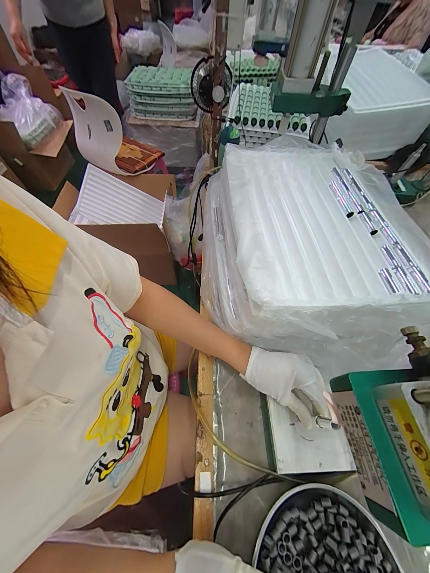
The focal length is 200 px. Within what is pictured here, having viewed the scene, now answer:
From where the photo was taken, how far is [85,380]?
0.209 meters

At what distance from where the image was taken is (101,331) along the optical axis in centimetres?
24.1

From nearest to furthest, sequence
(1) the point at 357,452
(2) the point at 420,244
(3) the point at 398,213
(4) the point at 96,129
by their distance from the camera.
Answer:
(1) the point at 357,452
(2) the point at 420,244
(3) the point at 398,213
(4) the point at 96,129

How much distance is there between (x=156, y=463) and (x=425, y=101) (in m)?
1.238

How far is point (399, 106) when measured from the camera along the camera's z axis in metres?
0.645

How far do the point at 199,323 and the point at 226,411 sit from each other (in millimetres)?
169

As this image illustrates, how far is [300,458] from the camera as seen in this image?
0.994 feet

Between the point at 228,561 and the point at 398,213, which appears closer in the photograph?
the point at 228,561

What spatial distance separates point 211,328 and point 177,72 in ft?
5.875

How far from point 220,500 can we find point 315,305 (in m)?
0.333

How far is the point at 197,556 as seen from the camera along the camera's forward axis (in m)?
0.229

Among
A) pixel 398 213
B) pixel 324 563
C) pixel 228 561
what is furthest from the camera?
pixel 398 213

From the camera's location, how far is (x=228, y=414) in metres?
0.367

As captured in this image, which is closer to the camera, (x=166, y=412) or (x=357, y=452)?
(x=357, y=452)

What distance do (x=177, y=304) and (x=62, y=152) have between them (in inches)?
90.40

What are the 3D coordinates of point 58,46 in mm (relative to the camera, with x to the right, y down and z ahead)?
(-988, -1515, 1276)

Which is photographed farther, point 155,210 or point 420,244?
point 155,210

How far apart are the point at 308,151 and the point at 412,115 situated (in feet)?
1.621

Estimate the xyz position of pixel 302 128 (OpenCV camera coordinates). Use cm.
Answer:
(30.8, -55.5, 70.9)

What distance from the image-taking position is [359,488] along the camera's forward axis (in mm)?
324

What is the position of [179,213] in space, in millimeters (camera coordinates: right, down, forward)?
(-155, -314, 872)

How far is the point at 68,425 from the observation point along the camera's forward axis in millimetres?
200

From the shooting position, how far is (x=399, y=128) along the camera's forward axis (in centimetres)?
69.5
